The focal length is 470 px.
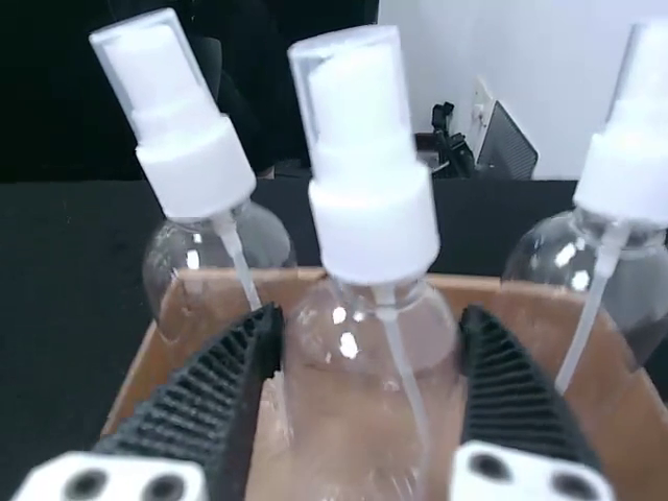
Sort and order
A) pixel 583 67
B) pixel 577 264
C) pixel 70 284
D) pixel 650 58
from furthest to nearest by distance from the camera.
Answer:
pixel 583 67 > pixel 70 284 > pixel 577 264 > pixel 650 58

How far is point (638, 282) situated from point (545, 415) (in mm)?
50

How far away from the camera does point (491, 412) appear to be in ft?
0.296

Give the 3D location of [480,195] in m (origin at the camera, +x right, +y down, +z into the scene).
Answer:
(0.092, -0.030, 0.286)

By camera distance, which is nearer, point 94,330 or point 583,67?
point 94,330

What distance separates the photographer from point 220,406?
0.092 metres

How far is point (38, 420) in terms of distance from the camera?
179 millimetres

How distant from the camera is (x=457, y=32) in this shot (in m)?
1.233

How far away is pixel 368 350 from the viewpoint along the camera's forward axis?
0.106 meters

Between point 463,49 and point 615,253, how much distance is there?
1.291 metres

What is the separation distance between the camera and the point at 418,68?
52.07 inches

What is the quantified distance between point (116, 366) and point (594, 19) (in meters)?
0.835

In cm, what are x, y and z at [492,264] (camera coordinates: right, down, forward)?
(8.4, 0.9, 24.4)

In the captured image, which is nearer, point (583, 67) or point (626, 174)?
point (626, 174)

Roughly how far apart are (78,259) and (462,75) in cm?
126.4

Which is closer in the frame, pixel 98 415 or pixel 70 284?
pixel 98 415

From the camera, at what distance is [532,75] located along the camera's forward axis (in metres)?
0.940

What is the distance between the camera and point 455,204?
0.280 meters

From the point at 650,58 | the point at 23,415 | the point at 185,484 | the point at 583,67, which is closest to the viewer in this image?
the point at 185,484

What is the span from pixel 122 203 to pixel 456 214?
191mm

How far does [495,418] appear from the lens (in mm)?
89

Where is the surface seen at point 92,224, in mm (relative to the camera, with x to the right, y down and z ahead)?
(-127, -11, 256)

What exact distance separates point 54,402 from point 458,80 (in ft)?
4.366
